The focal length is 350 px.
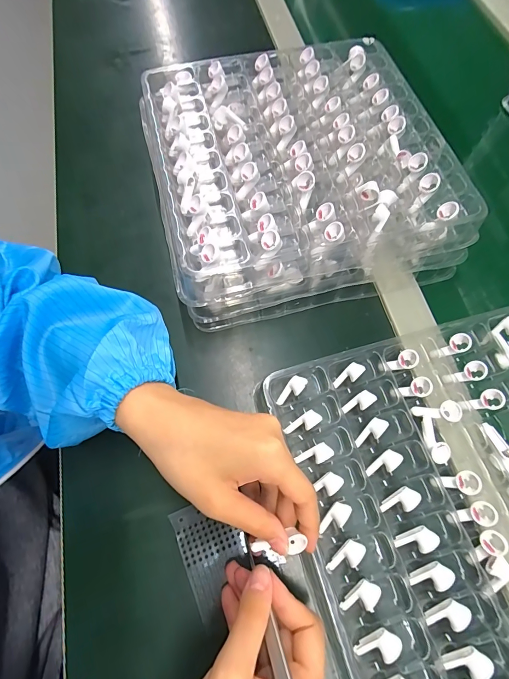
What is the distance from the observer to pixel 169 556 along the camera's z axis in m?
0.256

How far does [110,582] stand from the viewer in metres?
0.250

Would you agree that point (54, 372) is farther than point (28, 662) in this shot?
No

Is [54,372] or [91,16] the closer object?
[54,372]

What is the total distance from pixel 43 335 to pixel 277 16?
1.859 ft

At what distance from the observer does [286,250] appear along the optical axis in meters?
0.282

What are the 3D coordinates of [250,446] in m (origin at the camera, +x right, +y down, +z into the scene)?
(-0.002, 0.062, 0.204)

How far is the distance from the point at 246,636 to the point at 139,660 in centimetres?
10.1

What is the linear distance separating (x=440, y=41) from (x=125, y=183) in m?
0.745

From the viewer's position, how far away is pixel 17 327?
0.248 m

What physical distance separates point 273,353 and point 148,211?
0.669 ft

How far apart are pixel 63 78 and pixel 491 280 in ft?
2.128

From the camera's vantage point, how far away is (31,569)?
359mm

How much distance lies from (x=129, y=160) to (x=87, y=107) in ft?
0.342

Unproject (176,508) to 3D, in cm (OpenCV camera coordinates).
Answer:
(-5.8, 12.6, 26.4)

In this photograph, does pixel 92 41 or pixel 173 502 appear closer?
pixel 173 502

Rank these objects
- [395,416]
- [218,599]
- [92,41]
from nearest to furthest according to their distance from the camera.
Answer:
1. [218,599]
2. [395,416]
3. [92,41]

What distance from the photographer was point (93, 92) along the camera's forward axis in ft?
1.497

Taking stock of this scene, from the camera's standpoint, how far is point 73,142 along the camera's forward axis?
412 mm

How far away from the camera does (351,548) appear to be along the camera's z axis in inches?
9.27

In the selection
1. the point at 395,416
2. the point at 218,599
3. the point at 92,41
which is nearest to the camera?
the point at 218,599

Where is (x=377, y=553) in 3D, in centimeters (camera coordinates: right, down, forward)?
(8.5, 14.7, 24.3)

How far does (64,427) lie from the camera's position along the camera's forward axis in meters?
0.230
